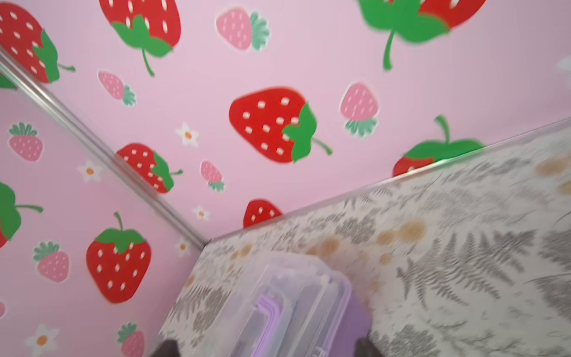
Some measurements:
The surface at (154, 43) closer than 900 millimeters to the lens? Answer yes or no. yes
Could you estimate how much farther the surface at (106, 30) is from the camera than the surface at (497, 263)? 232 millimeters
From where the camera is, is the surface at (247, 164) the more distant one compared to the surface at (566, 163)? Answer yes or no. yes
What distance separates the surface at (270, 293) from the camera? 345 millimeters
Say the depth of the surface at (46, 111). 717 millimeters
